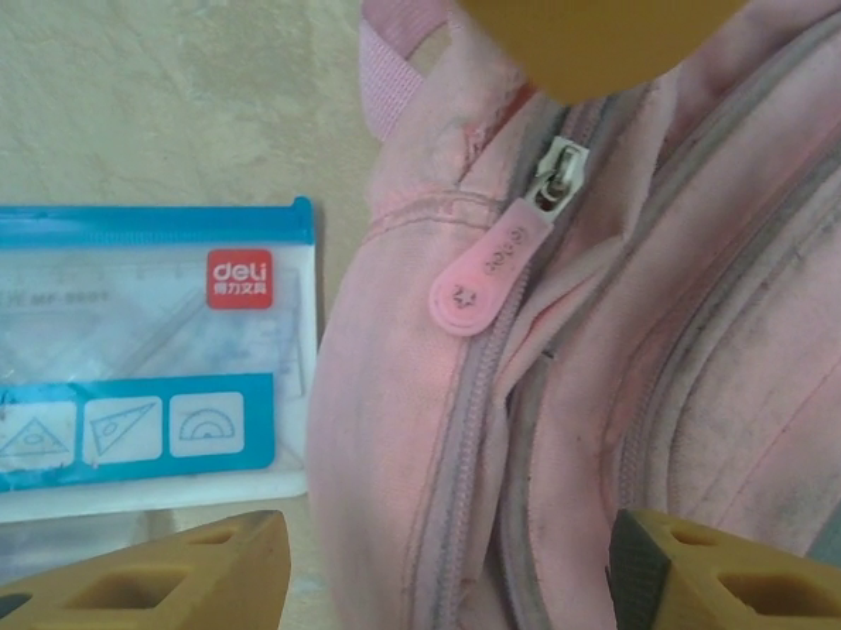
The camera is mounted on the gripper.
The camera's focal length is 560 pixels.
[INFO] axial distance tip to the blue-and-white geometry set pouch: 58 mm
[INFO] the blue-and-white geometry set pouch lateral position vs fingertips: left by 86 mm
